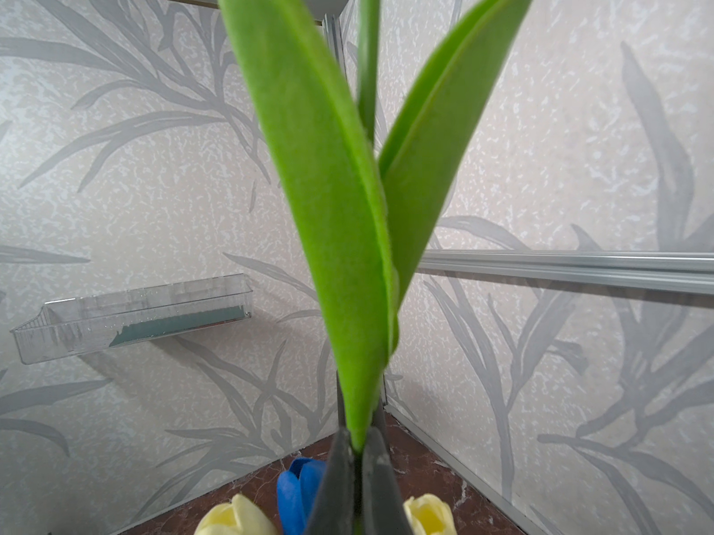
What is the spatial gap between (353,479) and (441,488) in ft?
1.942

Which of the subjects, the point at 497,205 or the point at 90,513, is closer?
the point at 497,205

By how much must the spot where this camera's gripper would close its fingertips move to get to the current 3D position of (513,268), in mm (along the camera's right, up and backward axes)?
(212, 49, -313)

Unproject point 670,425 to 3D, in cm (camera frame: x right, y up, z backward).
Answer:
(32.9, -15.5, -31.8)

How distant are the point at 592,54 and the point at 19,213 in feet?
2.892

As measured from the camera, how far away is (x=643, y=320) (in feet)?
1.065

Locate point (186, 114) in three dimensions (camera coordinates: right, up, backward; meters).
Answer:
(-0.359, 0.303, -0.633)

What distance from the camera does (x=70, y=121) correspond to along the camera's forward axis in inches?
21.64

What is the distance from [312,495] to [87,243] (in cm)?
67.9

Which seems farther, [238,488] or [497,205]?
[238,488]

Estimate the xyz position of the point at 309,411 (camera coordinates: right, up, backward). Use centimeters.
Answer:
(-12.6, -35.6, -79.2)

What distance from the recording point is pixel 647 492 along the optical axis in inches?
13.54

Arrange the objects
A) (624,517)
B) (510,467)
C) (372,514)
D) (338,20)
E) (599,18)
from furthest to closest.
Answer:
(338,20), (510,467), (624,517), (599,18), (372,514)

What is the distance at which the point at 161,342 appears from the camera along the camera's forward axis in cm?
63.5

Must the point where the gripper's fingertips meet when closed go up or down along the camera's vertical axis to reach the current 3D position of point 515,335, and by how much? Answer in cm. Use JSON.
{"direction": "down", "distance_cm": 4.8}

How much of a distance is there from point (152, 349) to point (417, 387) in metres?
0.590

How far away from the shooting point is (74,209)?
1.835 feet

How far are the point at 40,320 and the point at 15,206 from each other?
194mm

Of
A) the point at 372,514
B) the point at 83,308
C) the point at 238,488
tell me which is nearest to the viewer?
the point at 372,514

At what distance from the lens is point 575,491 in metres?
0.417

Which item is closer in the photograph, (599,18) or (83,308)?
(599,18)

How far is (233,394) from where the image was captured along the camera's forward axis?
70.5 cm

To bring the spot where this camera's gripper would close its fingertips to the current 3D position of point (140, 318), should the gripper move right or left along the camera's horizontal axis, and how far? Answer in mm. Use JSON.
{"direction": "left", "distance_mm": 434}

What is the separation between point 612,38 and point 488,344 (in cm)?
39.8

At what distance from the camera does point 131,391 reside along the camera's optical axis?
616 mm

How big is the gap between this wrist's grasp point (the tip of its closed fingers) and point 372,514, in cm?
3.3

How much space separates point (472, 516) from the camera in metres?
0.483
